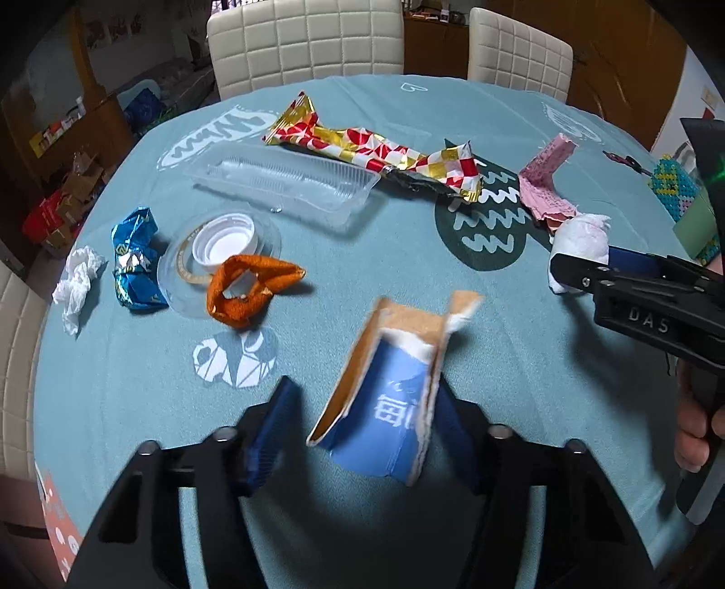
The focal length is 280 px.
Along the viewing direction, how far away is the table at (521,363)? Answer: ~5.1 inches.
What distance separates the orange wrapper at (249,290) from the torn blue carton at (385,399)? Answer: ~3.5 inches.
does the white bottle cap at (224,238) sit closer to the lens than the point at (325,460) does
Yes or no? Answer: No.
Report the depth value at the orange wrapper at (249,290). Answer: ~5.5 inches.
